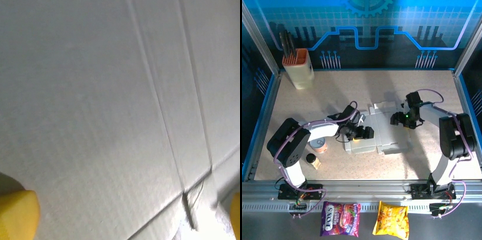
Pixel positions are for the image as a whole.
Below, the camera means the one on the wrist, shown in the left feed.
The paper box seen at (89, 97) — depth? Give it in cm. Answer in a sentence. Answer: The paper box seen at (89, 97) sits 10.0 centimeters from the camera.
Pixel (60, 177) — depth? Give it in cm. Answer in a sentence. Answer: Pixel (60, 177) sits 10.1 centimeters from the camera.
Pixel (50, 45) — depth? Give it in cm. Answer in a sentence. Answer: Pixel (50, 45) sits 8.8 centimeters from the camera.
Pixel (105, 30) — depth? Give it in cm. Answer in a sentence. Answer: Pixel (105, 30) sits 9.8 centimeters from the camera.
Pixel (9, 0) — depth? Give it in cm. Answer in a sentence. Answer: Pixel (9, 0) sits 7.8 centimeters from the camera.
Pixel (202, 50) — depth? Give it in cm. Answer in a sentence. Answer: Pixel (202, 50) sits 13.3 centimeters from the camera.
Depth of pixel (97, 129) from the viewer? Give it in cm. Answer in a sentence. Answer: Pixel (97, 129) has a depth from the camera of 10.6 centimeters.
